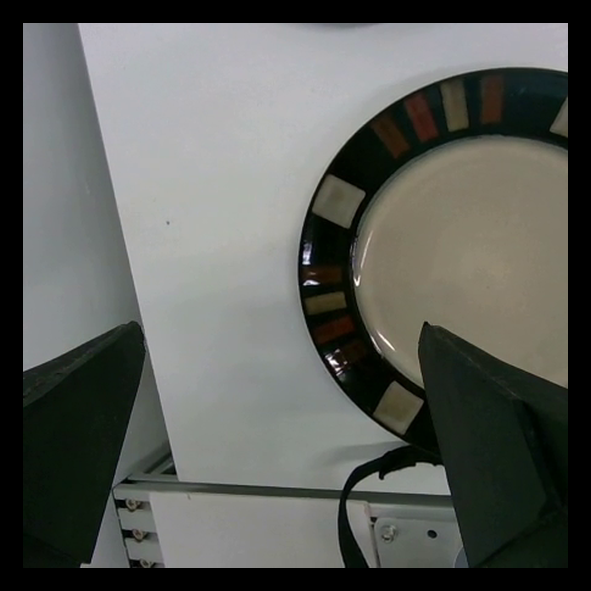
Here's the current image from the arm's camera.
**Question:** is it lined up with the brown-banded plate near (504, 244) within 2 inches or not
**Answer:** No

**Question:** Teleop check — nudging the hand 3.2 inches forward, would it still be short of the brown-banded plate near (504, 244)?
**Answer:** Yes

